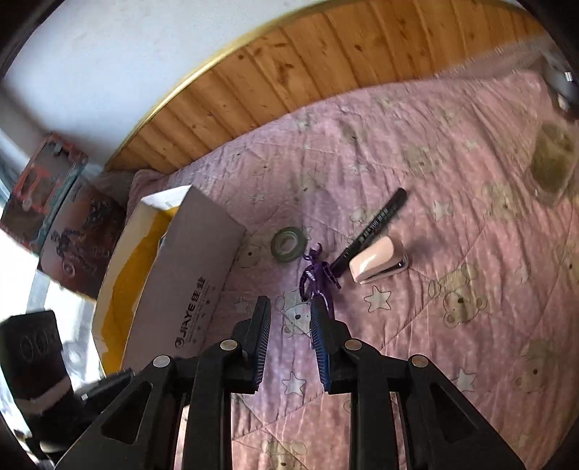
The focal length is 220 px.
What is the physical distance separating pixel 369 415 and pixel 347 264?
7.92 inches

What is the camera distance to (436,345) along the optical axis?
15.7cm

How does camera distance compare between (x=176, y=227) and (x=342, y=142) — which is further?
(x=342, y=142)

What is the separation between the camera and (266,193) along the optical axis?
369 mm

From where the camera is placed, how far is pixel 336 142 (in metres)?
0.34

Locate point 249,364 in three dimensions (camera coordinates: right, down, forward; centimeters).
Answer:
(-1.5, 4.5, 7.4)

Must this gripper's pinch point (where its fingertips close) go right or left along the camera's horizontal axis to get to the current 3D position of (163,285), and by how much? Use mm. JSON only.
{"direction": "left", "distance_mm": 152}

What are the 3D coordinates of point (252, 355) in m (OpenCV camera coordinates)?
(-0.014, 0.042, 0.076)

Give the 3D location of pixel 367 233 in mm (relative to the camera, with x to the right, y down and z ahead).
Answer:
(87, -14, 236)

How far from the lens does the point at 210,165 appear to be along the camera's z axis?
0.55 meters

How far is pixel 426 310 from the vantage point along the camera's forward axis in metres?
0.18

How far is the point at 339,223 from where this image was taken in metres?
0.27

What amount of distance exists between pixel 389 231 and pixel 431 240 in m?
0.05

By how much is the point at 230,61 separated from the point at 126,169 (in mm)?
628

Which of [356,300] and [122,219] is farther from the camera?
[122,219]

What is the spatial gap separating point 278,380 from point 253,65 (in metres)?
0.56

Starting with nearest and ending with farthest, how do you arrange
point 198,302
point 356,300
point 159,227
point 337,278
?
point 356,300 → point 337,278 → point 198,302 → point 159,227

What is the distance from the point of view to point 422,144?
257 millimetres

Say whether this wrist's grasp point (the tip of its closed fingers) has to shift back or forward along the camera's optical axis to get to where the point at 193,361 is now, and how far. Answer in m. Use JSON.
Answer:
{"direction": "back", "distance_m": 0.057}

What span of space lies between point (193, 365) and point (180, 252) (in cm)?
21.3

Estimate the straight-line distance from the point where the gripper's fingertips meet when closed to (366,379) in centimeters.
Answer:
7.7

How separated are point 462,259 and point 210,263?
31.0 cm

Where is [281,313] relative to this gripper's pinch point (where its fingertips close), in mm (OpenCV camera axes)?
(-11, 45, 126)

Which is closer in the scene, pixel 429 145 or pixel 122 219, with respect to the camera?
pixel 429 145

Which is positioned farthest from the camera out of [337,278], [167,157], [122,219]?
[122,219]

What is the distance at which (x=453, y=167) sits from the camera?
0.22m

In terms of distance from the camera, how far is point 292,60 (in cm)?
34.5
